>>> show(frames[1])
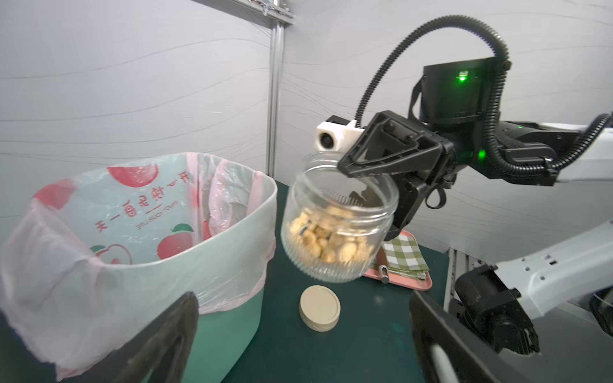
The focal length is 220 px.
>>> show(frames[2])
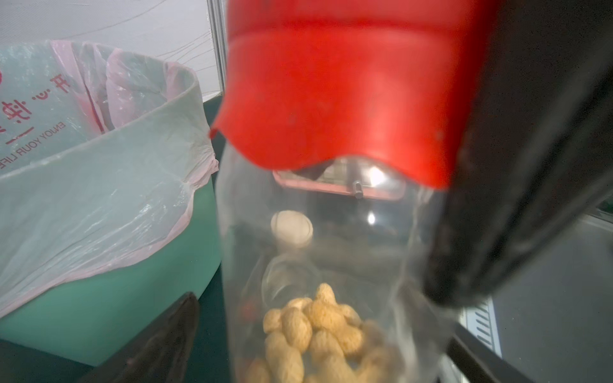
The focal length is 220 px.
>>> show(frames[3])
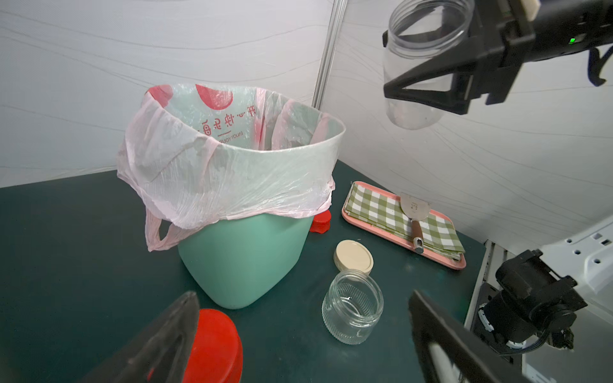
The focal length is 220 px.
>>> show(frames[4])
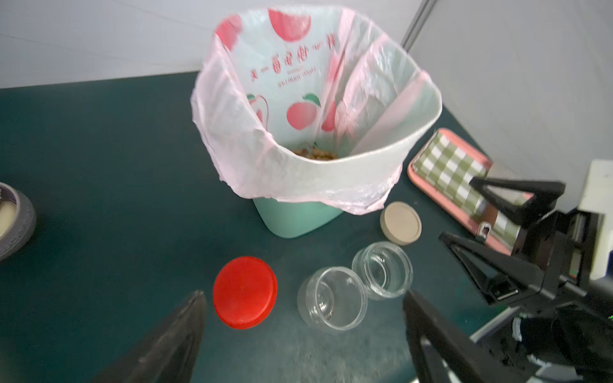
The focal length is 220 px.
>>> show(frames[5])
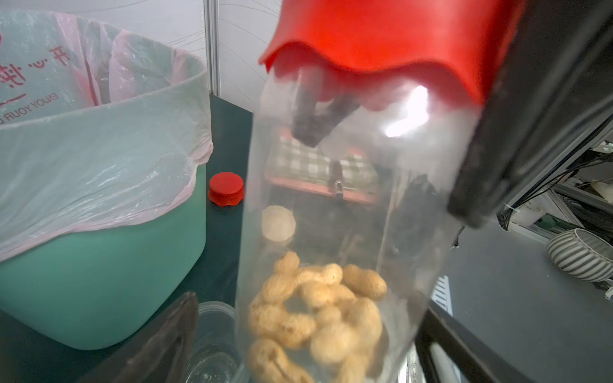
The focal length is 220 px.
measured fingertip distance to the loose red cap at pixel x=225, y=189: 35.6 centimetres
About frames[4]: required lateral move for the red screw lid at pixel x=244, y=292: left
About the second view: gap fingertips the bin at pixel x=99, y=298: 16.0 centimetres
